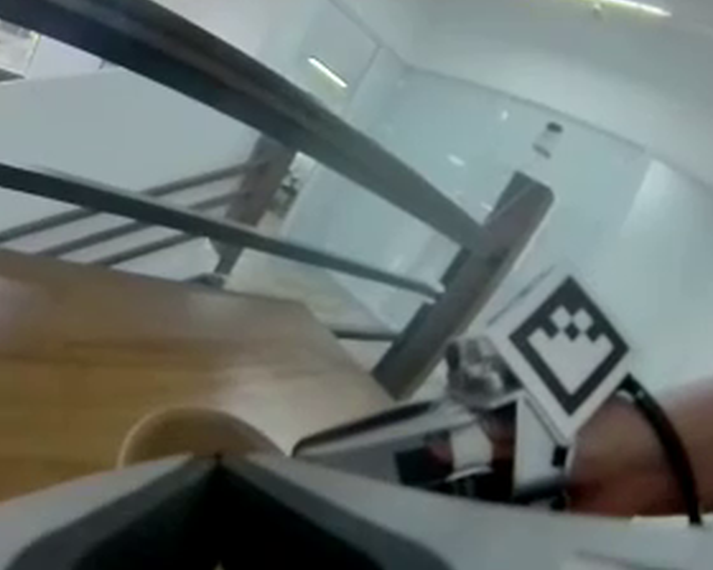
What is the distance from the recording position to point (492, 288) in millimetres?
1549

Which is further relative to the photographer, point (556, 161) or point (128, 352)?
point (556, 161)

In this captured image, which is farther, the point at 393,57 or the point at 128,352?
the point at 393,57

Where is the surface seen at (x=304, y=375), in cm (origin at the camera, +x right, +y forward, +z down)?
(-5.6, 44.4, 10.5)

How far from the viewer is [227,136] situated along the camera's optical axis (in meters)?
2.025

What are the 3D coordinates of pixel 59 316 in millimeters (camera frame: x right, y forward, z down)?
(-238, 251, 30)

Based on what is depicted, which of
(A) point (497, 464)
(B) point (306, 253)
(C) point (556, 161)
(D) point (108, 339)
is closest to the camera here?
(A) point (497, 464)

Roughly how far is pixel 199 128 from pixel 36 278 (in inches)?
74.08

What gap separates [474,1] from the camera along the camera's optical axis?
336.2 cm

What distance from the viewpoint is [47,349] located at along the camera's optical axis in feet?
0.711

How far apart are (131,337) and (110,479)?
0.264 m

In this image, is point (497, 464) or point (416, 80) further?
point (416, 80)

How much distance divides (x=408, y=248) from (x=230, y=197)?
1899 millimetres

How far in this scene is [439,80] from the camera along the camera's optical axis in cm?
372.5

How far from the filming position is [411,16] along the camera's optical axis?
3.535 metres

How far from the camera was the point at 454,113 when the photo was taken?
3.626 metres

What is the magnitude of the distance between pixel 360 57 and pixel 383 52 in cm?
26.2

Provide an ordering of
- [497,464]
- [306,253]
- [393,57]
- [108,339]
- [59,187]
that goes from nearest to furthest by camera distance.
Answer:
1. [497,464]
2. [108,339]
3. [59,187]
4. [306,253]
5. [393,57]

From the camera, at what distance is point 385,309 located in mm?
3782

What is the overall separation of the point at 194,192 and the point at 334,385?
6.199 feet

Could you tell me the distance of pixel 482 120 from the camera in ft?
11.458

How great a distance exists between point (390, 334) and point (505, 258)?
0.545m

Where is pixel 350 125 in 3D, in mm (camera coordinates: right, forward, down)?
(0, 603, -252)
